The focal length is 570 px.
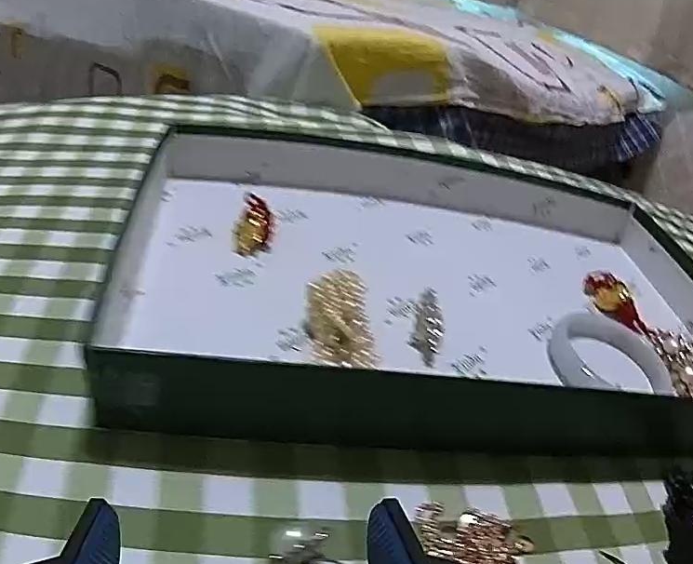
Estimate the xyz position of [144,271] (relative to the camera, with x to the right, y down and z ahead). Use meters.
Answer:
(-0.090, -0.006, 0.248)

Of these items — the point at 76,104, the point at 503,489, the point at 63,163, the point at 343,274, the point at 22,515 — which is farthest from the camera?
the point at 76,104

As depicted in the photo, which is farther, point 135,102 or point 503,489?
point 135,102

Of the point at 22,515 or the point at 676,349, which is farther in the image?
the point at 676,349

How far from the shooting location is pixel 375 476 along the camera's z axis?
181 mm

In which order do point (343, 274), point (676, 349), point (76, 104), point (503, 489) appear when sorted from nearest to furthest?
point (503, 489) < point (343, 274) < point (676, 349) < point (76, 104)

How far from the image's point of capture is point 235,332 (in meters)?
0.23

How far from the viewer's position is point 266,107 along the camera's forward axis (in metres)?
0.52

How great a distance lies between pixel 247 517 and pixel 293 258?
14.9 centimetres

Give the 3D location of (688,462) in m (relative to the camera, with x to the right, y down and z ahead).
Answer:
(0.162, 0.073, 0.222)

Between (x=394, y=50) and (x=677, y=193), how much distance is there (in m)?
1.41

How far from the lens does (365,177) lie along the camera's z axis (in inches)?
14.12

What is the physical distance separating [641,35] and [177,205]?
1670 mm

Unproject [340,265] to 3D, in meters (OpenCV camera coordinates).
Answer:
(-0.003, -0.008, 0.285)

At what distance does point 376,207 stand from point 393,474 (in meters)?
0.20

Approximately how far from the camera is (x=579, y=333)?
280 mm

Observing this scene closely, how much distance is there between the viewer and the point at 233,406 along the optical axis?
0.17 meters

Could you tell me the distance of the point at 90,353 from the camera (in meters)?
0.15

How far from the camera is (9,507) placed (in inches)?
5.41

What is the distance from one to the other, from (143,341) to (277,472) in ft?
0.25

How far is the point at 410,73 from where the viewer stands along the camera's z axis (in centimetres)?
65.4

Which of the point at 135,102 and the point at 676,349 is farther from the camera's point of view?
the point at 135,102

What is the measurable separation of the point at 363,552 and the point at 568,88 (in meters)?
1.19
